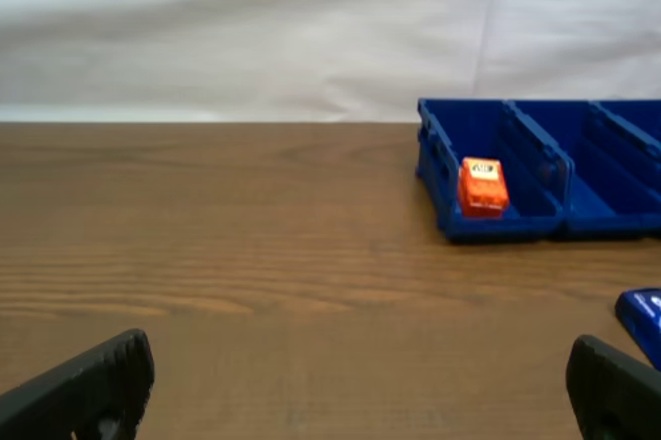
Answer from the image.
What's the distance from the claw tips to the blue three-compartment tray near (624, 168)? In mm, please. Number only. 426
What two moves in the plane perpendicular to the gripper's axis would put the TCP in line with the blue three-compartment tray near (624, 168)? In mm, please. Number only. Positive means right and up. 247, -84
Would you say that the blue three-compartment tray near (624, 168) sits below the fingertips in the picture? no
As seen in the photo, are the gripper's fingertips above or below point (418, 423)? above
